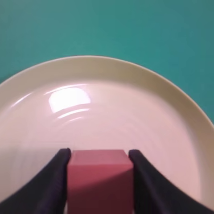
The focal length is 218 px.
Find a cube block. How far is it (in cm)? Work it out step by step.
Pixel: (100, 178)
Edge pixels: (67, 181), (132, 181)
Apparent span = 132 − 67 = 65 px
Actual span ≈ 2.8 cm
Depth = focal length × actual span ÷ apparent span = 218 × 2.8 ÷ 65 = 9.4 cm
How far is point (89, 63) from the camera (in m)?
0.191
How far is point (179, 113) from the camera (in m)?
0.184
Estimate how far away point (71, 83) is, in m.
0.191
